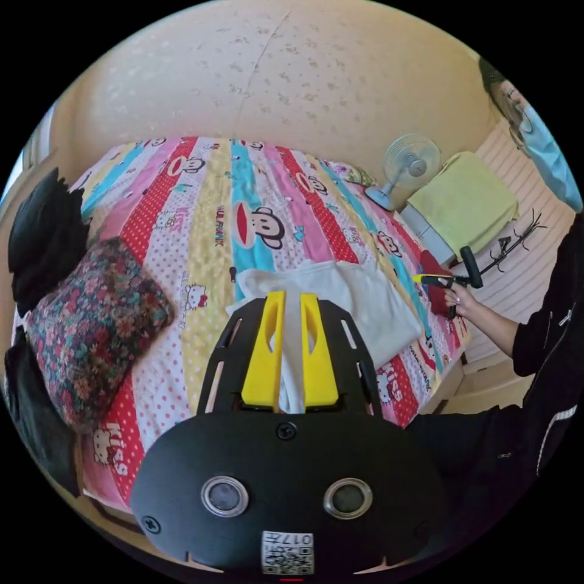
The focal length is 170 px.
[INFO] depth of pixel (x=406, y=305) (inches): 20.1
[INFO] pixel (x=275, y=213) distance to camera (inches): 20.2
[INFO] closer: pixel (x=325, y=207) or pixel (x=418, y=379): pixel (x=418, y=379)
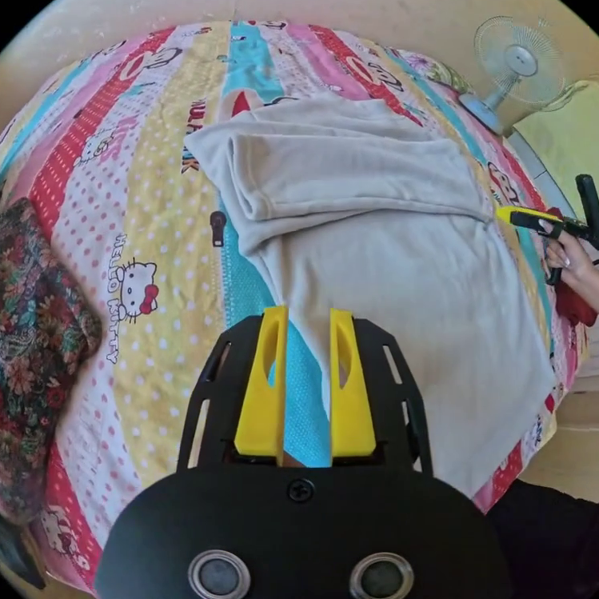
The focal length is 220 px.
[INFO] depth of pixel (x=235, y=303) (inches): 7.6
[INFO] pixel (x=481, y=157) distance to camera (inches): 17.1
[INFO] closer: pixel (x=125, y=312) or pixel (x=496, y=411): pixel (x=125, y=312)
